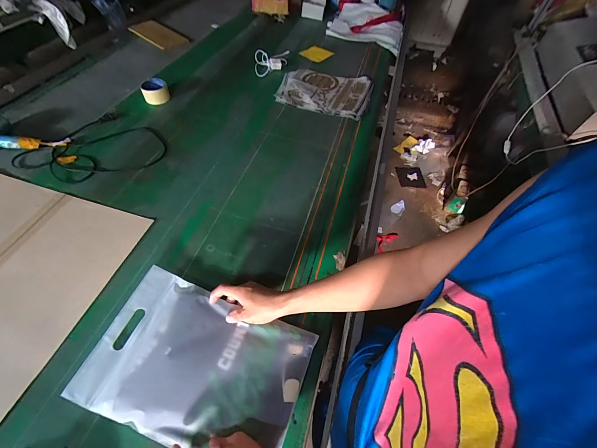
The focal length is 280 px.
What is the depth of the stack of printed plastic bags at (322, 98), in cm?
107.2
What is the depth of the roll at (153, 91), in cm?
97.5
